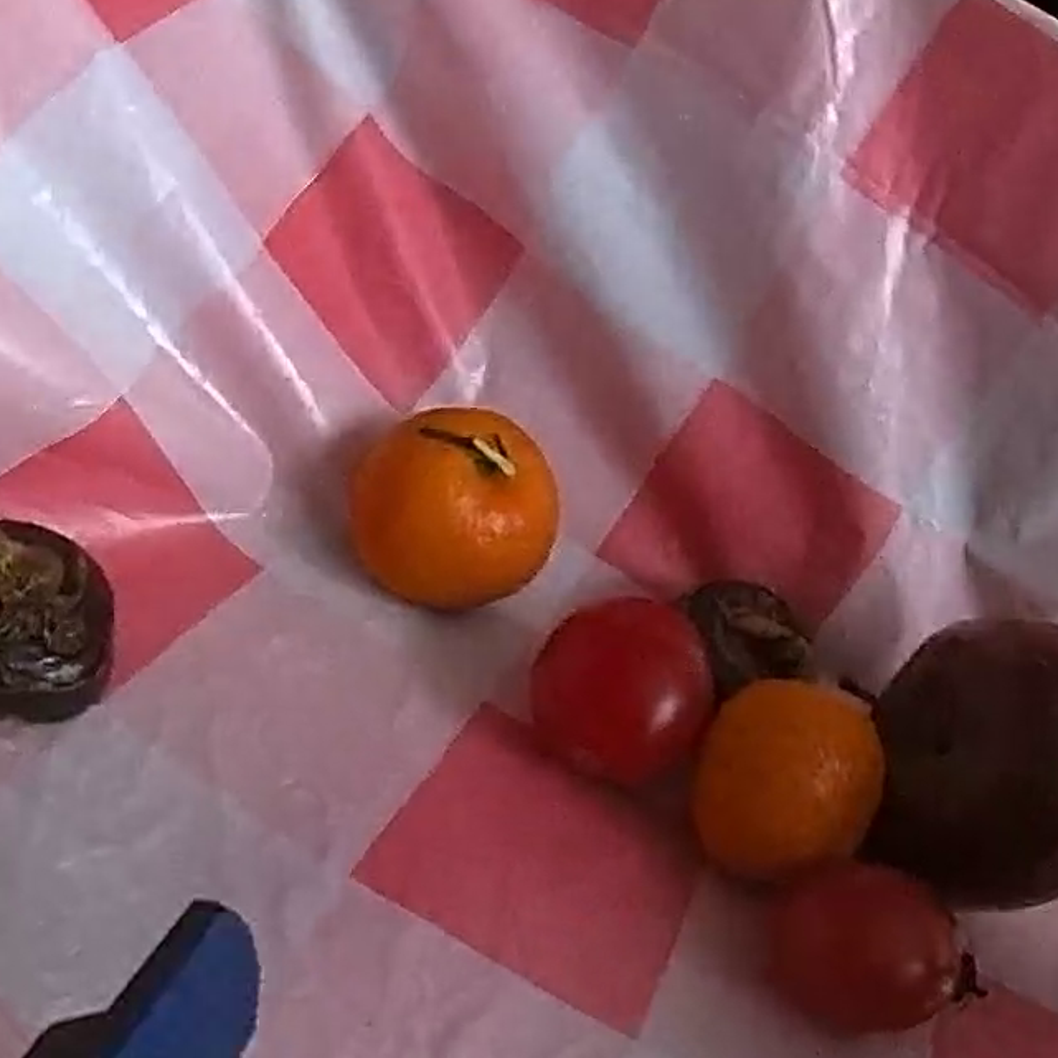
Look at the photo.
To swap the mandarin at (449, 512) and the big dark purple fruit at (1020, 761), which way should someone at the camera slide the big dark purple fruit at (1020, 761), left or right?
Left.

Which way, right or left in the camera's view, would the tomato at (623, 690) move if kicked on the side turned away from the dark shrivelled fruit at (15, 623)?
Left.

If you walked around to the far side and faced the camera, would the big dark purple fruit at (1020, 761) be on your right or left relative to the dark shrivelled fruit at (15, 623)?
Left.

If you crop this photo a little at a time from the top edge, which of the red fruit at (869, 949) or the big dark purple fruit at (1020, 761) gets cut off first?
The big dark purple fruit.

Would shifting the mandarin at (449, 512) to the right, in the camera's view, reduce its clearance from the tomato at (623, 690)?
Yes.

